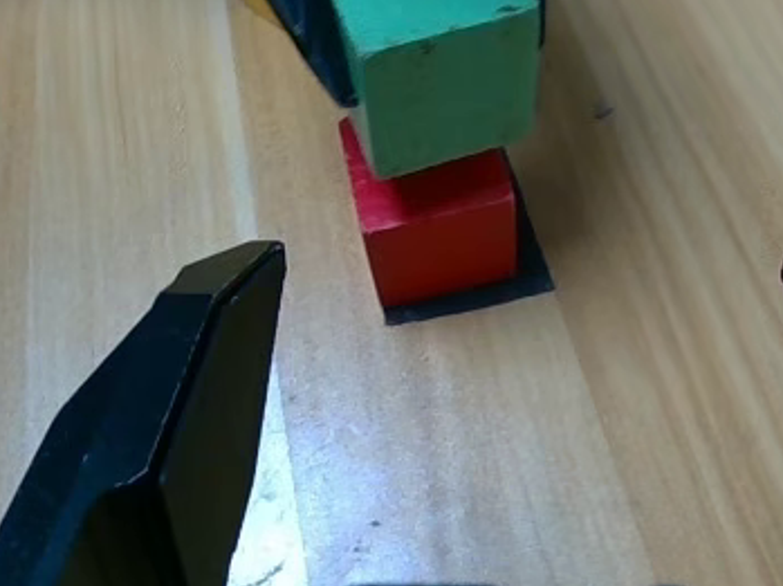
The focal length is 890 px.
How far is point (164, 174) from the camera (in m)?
0.287
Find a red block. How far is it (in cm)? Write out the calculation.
Pixel: (440, 230)
Edges: (360, 219), (514, 181)
Size in pixels = sqrt((514 - 360)^2 + (219 - 181)^2) = 159 px
Actual size: about 4.1 cm
Distance from the camera = focal length * actual size / size in pixels = 890 * 4.1 / 159 = 22.9 cm
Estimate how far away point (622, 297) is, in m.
0.251
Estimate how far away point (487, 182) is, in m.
0.228
